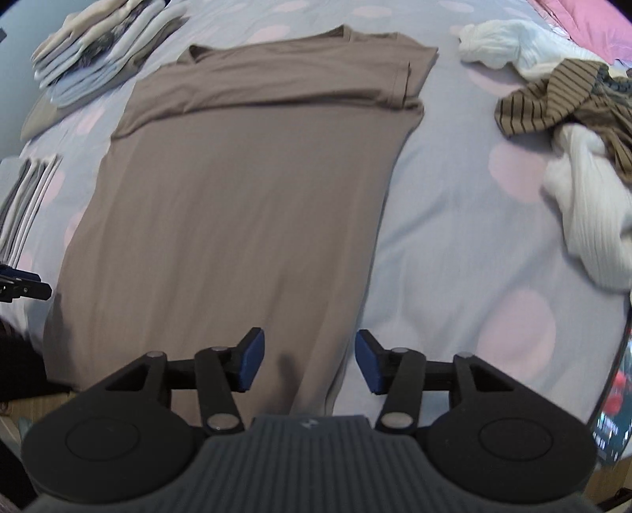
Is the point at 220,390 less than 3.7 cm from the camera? no
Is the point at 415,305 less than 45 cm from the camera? yes
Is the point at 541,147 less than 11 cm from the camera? no
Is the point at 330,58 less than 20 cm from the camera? no
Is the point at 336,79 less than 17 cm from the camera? no
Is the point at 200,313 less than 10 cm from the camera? no
